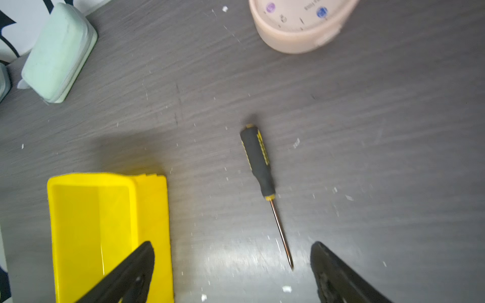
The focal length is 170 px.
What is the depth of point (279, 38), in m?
0.201
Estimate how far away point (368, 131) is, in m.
0.203
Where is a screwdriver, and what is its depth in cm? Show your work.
Pixel: (251, 139)
Edges: (247, 125), (292, 270)
Apparent span = √((292 − 247)² + (270 − 125)²) = 152 px
True span ≈ 19.6 cm
Depth = focal length × true span / apparent span = 170 × 19.6 / 152 = 21.9 cm
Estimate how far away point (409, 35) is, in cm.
18.9
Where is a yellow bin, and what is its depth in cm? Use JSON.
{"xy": [110, 209], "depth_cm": 32.5}
